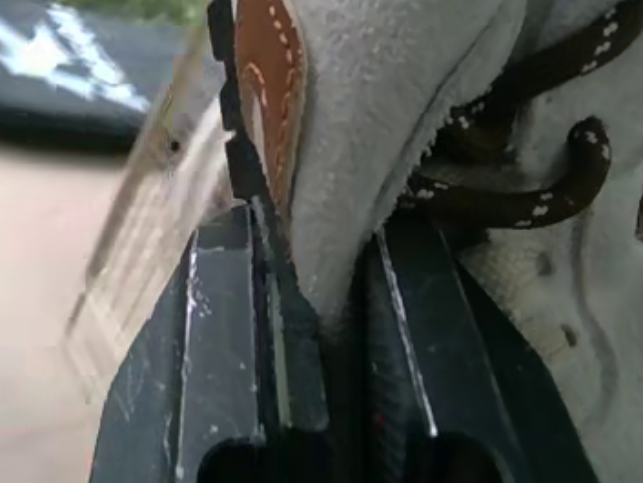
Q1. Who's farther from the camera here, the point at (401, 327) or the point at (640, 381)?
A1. the point at (640, 381)

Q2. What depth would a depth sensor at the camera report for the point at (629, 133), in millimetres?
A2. 87 millimetres

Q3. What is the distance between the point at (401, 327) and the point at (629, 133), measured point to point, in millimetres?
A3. 40 millimetres

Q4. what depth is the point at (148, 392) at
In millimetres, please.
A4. 63 millimetres

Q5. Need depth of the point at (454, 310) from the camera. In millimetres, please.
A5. 67 millimetres

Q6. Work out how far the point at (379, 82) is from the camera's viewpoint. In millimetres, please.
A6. 68 millimetres

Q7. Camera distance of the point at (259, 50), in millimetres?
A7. 76 millimetres

